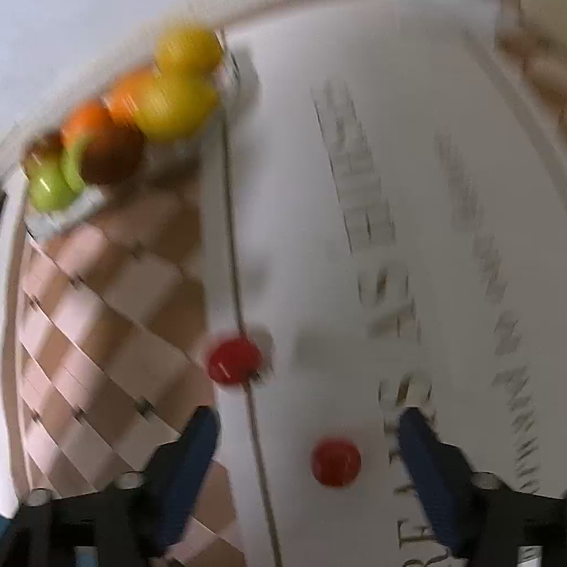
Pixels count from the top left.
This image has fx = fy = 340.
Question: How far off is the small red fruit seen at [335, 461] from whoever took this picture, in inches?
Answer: 6.3 inches, roughly.

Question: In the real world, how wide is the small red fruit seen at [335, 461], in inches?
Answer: About 1.0 inches across.

